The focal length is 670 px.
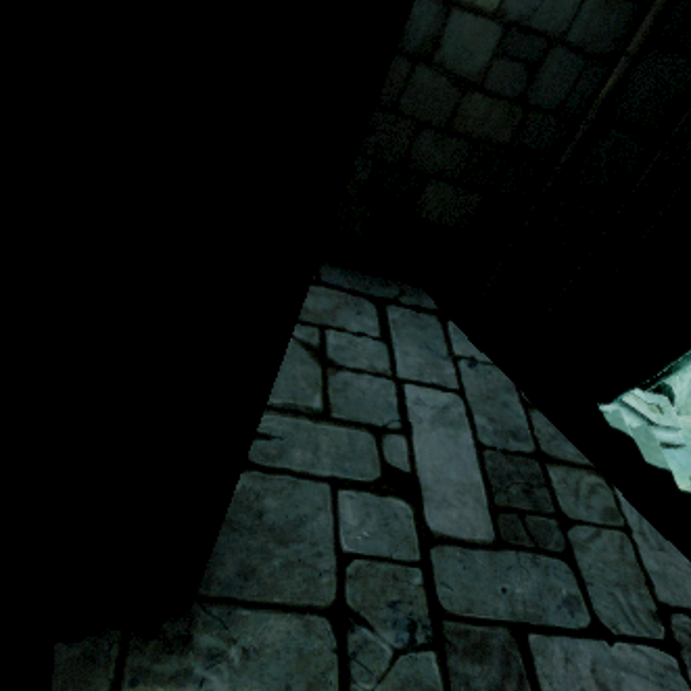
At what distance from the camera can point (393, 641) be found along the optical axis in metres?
2.92

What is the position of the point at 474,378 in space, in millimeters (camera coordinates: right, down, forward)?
(882, 247, 4563)

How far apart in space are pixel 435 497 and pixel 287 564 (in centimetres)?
100

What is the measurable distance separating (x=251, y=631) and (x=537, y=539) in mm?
1752

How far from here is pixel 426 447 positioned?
391 cm

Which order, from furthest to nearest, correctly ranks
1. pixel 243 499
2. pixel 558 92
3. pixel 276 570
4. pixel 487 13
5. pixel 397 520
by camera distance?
pixel 558 92, pixel 487 13, pixel 397 520, pixel 243 499, pixel 276 570

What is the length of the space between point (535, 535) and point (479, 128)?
2.54m

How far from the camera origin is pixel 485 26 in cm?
400

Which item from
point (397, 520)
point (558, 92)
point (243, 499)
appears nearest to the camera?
point (243, 499)

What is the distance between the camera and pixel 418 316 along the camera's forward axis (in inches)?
193

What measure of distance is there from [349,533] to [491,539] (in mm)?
828

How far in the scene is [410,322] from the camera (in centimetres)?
482

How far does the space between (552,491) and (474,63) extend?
2.58 meters

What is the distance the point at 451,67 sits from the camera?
4.13 meters

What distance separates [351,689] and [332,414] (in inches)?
62.1

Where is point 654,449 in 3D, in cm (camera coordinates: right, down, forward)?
(396, 137, 851)

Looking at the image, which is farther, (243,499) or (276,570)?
(243,499)

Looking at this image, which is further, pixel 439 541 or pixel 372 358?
pixel 372 358

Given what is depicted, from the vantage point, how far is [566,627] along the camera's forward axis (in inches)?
129

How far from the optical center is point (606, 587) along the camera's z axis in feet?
11.7

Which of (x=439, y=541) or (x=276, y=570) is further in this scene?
(x=439, y=541)

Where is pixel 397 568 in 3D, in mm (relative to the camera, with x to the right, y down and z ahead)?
(258, 1112, 3207)

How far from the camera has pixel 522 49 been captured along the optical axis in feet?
13.4
